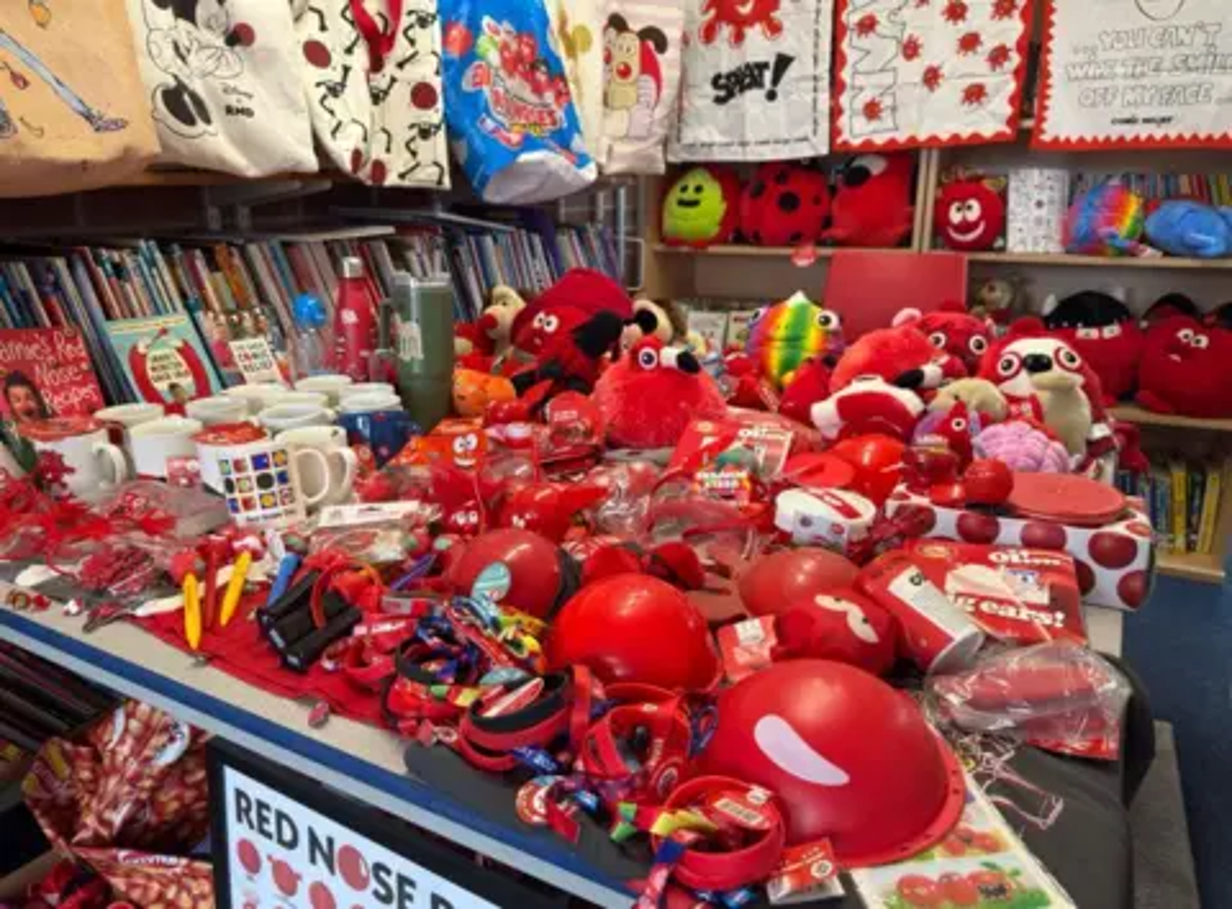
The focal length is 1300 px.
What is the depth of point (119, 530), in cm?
150.1
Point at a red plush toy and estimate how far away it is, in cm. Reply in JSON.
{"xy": [655, 396], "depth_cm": 187.3}
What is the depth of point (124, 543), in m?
1.482
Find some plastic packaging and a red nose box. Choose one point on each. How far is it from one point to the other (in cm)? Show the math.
Plastic packaging: pixel (1040, 699), depth: about 120.8 cm
Red nose box: pixel (1086, 545), depth: about 141.9 cm
Difference across the image: about 17.5 cm
Depth difference = 141.9 - 120.8 = 21.1 cm
Straight-line distance = sqrt(difference across the image^2 + depth difference^2) = sqrt(17.5^2 + 21.1^2) = 27.4 cm
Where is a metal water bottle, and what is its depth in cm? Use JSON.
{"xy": [424, 345], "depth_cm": 190.6}
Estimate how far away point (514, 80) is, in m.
2.603
